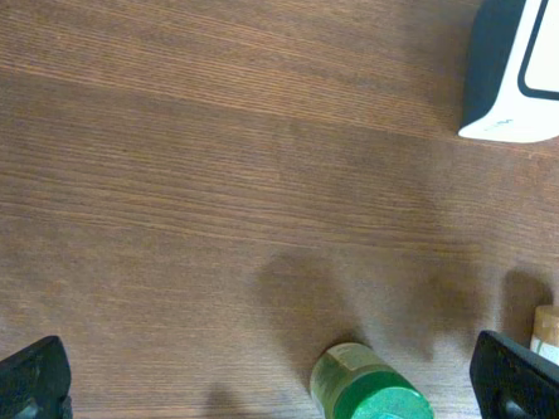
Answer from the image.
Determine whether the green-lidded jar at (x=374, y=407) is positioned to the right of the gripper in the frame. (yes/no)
Yes
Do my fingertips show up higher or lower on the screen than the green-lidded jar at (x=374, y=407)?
In the image, the fingertips appear higher than the green-lidded jar at (x=374, y=407).
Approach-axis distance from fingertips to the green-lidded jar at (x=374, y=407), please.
4.5 in ahead.
